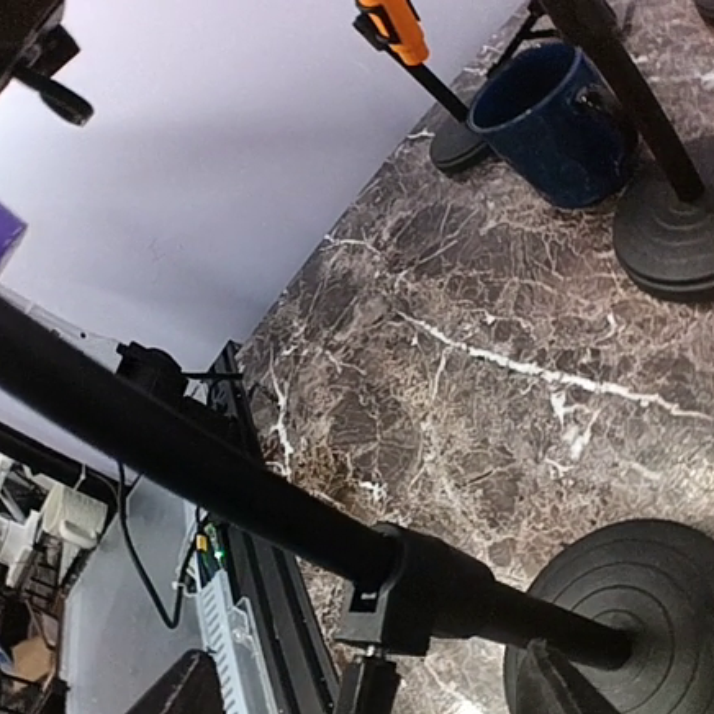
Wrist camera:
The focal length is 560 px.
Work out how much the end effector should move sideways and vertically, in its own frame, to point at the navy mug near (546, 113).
98 mm right, then 110 mm up.
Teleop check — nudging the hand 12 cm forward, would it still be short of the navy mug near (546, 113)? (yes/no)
Yes.
